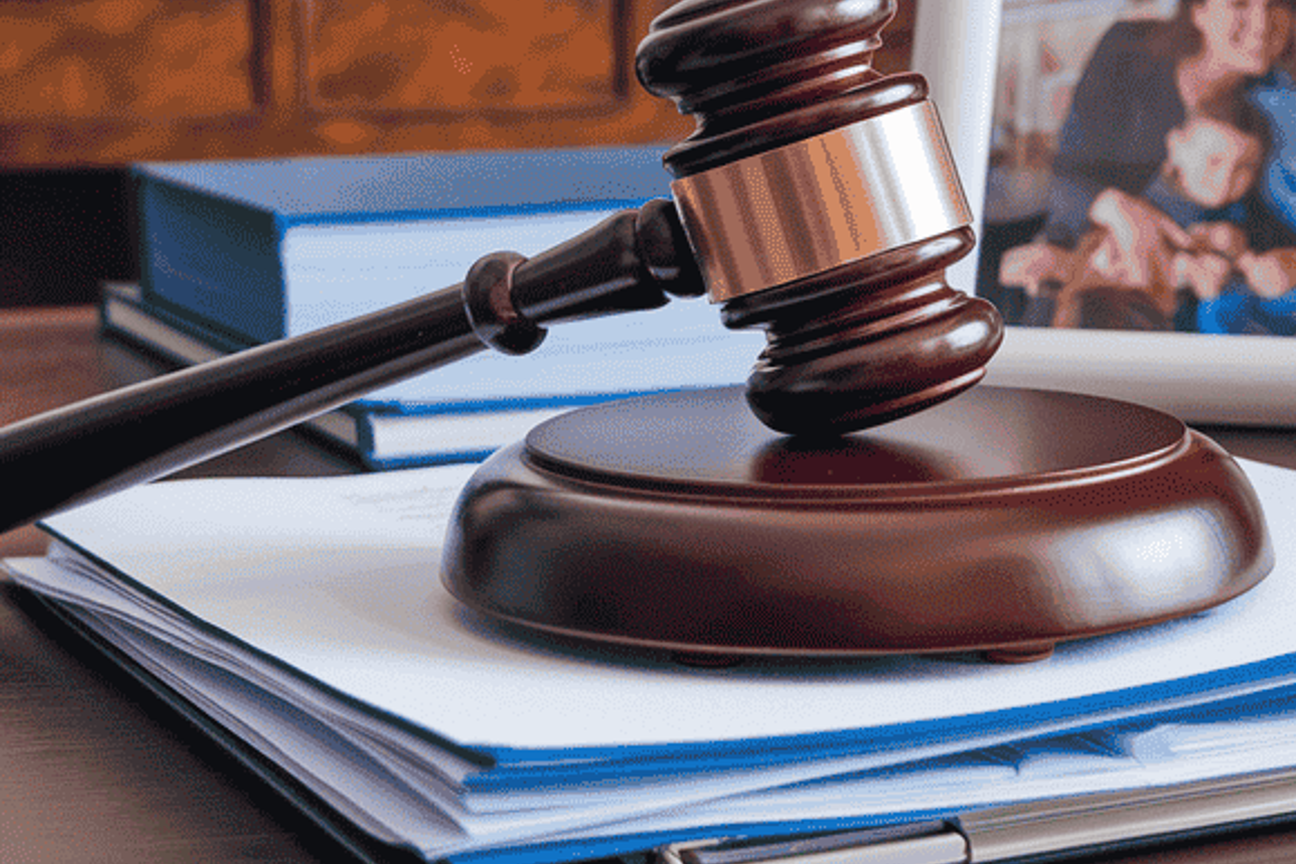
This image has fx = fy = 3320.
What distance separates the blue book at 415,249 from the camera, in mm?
773 mm
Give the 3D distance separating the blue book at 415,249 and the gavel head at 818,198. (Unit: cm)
22 cm
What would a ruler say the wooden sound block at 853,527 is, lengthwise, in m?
0.14 m
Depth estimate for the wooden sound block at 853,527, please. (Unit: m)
0.55 m
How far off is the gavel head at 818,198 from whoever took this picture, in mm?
573 mm
